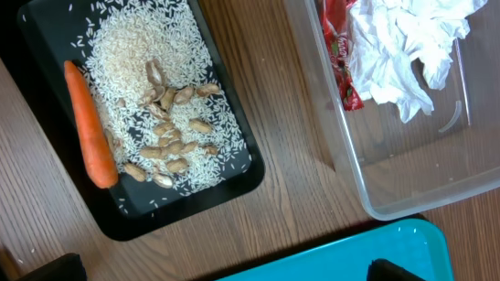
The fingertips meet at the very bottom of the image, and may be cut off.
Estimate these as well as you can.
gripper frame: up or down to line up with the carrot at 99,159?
down
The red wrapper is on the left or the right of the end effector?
right
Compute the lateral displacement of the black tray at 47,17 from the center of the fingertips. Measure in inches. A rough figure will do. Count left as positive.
7
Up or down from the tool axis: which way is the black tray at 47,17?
up
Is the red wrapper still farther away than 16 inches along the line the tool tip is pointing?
no
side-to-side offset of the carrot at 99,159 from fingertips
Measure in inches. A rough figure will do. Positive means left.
5
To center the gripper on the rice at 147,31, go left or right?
left
